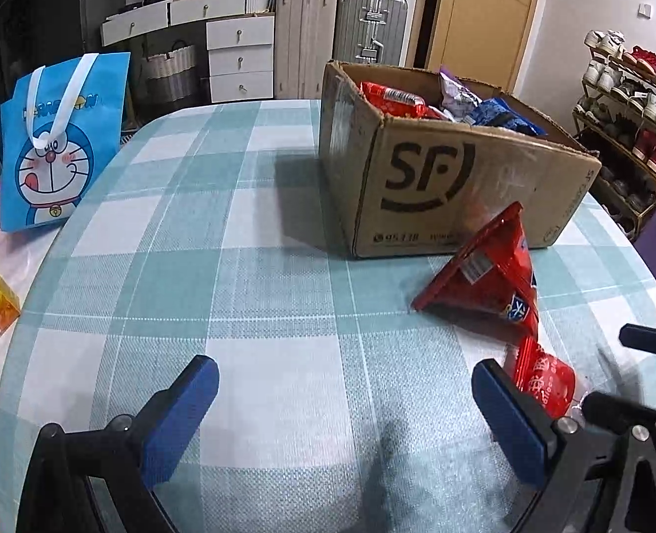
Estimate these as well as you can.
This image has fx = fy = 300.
Need to know if the point at (366, 153) is further from the camera than the point at (233, 33).
=> nope
Does the point at (284, 510) or the point at (375, 35) sit farther from the camera?
=> the point at (375, 35)
In terms of depth, which comes first from the camera: the point at (473, 200) or the point at (168, 470)?
=> the point at (168, 470)
What's the camera's distance to the point at (507, 222) in millimetres? No need to be exact.
=> ~139 mm
